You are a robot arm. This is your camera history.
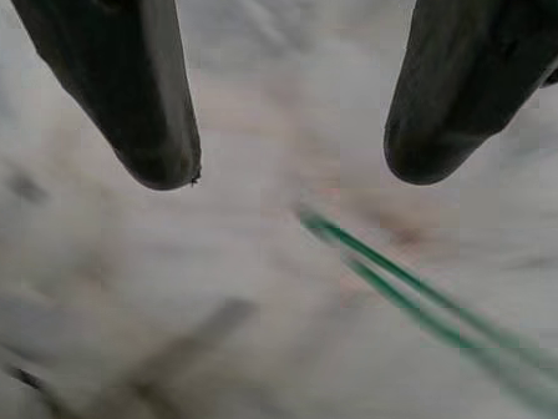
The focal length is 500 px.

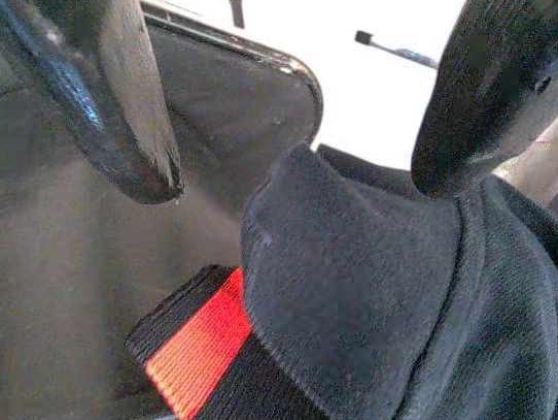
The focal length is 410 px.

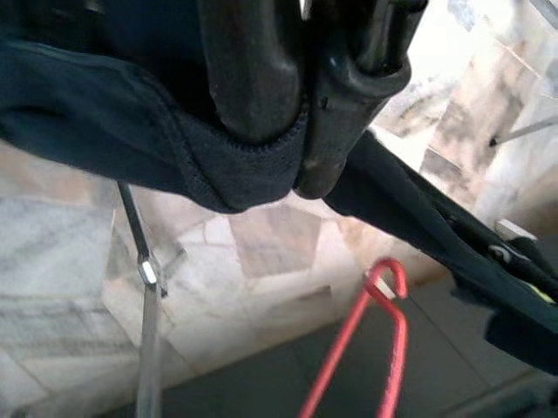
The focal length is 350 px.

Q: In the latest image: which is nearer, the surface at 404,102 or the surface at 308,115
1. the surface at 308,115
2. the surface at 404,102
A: 1.
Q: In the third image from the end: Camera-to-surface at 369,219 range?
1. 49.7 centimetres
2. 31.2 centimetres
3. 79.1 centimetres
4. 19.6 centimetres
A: 3.
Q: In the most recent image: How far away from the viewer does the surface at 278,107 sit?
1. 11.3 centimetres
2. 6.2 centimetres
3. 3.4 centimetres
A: 2.
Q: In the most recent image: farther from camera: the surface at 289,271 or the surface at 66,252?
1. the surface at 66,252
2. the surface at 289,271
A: 2.
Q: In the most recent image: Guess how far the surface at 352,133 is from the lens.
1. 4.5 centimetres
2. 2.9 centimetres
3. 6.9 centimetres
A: 3.
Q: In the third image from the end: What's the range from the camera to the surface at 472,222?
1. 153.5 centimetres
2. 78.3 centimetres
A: 2.
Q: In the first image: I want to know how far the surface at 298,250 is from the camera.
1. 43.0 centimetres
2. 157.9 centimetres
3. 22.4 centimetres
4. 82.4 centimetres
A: 4.
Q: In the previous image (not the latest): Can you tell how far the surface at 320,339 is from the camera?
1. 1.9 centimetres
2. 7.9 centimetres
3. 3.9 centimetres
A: 2.
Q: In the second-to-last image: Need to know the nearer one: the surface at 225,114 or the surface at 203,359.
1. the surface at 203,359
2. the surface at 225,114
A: 1.
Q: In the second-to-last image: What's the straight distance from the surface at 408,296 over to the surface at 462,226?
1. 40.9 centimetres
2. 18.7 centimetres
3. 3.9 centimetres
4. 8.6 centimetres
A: 3.
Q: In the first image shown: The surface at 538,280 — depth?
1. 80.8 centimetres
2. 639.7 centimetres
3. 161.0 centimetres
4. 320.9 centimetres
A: 1.
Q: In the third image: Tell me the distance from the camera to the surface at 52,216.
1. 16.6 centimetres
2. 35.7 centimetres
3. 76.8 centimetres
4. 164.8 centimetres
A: 3.
